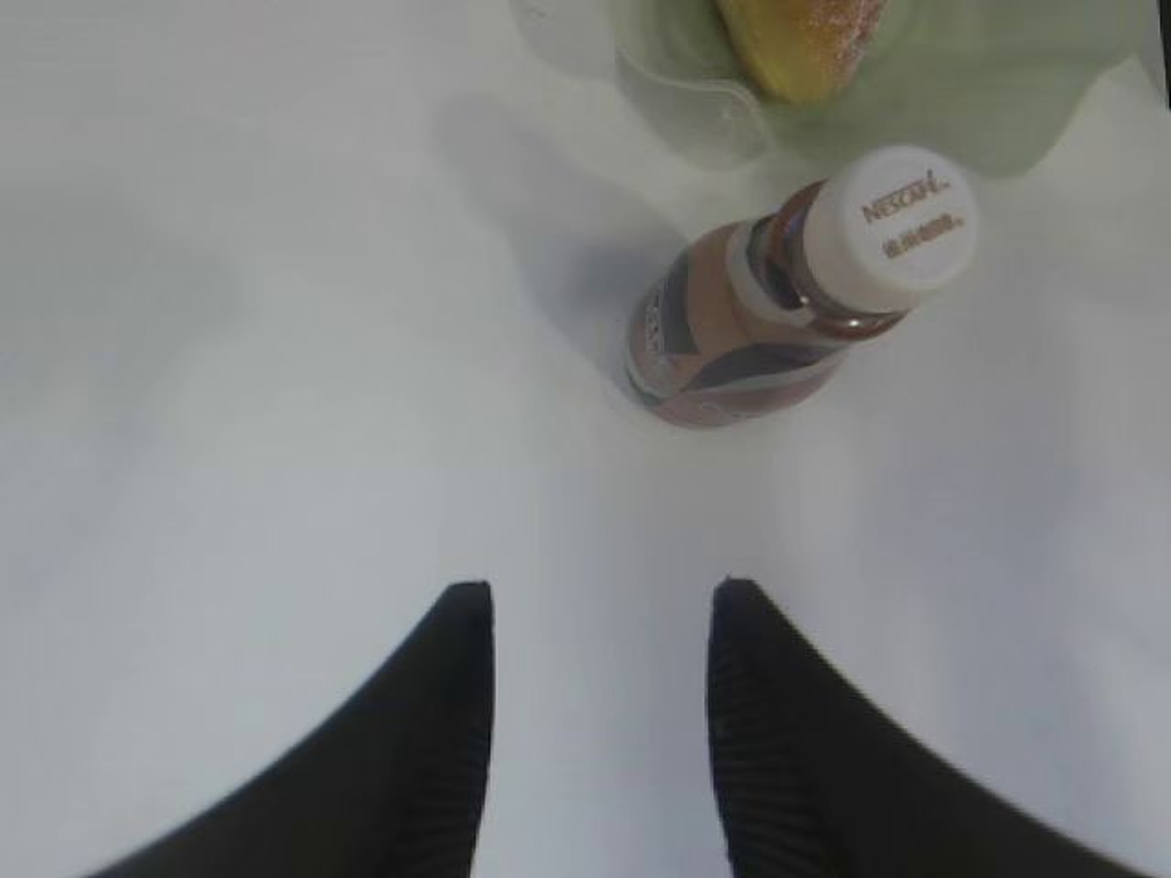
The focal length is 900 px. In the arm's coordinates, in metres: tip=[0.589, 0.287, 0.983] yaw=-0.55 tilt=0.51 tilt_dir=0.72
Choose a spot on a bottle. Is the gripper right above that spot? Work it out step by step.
Bottle: pixel (762, 306)
Where the gripper would land: (499, 559)
Error right in the picture ≈ 0.055 m
Error up in the picture ≈ 0.068 m
Picture right, in the arm's axes = (cos(yaw), sin(yaw)) = (cos(-0.55), sin(-0.55)) = (0.853, -0.523)
Picture up, in the arm's axes = (-sin(yaw), cos(yaw)) = (0.523, 0.853)
Move = error right × picture right + error up × picture up = 0.055 × (0.853, -0.523) + 0.068 × (0.523, 0.853) = (0.082, 0.029) m
Goal = tip + move = (0.589, 0.287) + (0.082, 0.029) = (0.671, 0.316) m
Distance to move = √(0.082² + 0.029²) = 0.087 m
Lined up (within 0.02 m)? 0.087 ≥ 0.02, so no
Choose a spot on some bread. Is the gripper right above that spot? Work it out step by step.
Bread: pixel (802, 46)
Where the gripper would land: (499, 559)
Error right in the picture ≈ 0.097 m
Error up in the picture ≈ 0.178 m
Picture right, in the arm's axes = (cos(yaw), sin(yaw)) = (cos(-0.55), sin(-0.55)) = (0.853, -0.523)
Picture up, in the arm's axes = (-sin(yaw), cos(yaw)) = (0.523, 0.853)
Move = error right × picture right + error up × picture up = 0.097 × (0.853, -0.523) + 0.178 × (0.523, 0.853) = (0.176, 0.101) m
Goal = tip + move = (0.589, 0.287) + (0.176, 0.101) = (0.765, 0.388) m
Distance to move = √(0.176² + 0.101²) = 0.203 m
Lined up (within 0.02 m)? 0.203 ≥ 0.02, so no
